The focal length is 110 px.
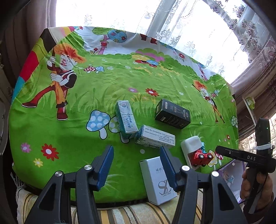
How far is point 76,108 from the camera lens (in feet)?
0.672

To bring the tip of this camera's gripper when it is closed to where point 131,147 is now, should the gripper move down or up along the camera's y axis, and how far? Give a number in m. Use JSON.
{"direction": "down", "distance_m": 0.020}

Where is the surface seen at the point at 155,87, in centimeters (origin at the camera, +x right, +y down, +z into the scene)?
(6.1, -10.1, 32.1)

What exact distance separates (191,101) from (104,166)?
367mm

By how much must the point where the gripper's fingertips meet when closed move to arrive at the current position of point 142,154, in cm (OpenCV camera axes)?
(1.3, 3.5, 6.9)

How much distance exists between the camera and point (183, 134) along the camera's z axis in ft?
0.852

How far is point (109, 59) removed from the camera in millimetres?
334

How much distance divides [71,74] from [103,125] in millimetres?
188

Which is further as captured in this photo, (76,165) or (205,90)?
(205,90)

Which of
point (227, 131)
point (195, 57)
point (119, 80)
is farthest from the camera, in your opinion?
point (195, 57)

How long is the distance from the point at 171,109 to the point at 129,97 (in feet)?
0.354

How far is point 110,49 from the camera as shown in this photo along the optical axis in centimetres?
37.6

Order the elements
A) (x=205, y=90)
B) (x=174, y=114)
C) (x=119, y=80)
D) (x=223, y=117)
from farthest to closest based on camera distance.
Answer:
(x=205, y=90) > (x=223, y=117) > (x=119, y=80) > (x=174, y=114)

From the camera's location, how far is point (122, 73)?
0.307 m

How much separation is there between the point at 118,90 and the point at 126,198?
0.808 ft

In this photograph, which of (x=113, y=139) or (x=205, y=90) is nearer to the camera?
(x=113, y=139)

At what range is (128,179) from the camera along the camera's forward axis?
17.0 centimetres

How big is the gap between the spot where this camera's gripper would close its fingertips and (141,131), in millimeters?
62

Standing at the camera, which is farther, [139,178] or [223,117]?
[223,117]

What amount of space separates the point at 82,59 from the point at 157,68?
0.296 meters

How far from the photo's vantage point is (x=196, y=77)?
49.9cm

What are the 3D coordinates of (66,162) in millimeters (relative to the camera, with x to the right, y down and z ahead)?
(-124, 76, 147)

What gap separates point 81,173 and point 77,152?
11.8 centimetres

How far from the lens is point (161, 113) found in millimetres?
232

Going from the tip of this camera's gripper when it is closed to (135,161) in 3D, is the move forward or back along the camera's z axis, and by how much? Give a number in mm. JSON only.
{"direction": "forward", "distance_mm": 59}

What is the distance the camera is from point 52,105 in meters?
0.181

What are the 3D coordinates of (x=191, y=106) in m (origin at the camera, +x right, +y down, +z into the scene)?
(0.192, -0.043, 0.332)
